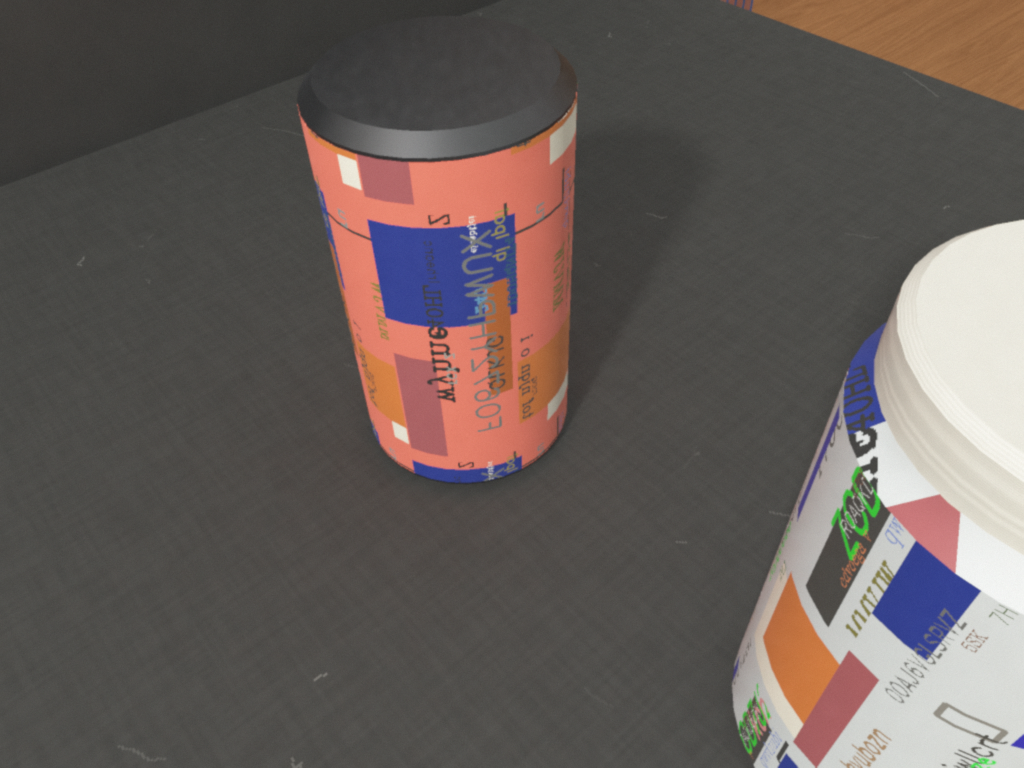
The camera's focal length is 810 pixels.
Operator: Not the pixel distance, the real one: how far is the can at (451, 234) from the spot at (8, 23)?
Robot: distance from the can at (451, 234) to the spot at (8, 23) is roughly 300 millimeters
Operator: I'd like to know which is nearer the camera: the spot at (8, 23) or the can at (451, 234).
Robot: The nearer to the camera, of the spot at (8, 23) and the can at (451, 234), is the can at (451, 234).
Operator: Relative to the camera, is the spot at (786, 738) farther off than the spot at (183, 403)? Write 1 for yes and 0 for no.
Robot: 0
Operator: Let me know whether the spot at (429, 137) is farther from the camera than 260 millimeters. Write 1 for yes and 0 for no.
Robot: 0
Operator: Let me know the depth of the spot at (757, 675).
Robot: The z-distance from the camera to the spot at (757, 675) is 180 millimeters.
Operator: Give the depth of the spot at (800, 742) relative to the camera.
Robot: Looking through the camera, the spot at (800, 742) is about 166 millimeters away.
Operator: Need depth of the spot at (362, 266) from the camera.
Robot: From the viewpoint of this photo, the spot at (362, 266) is 199 millimeters away.
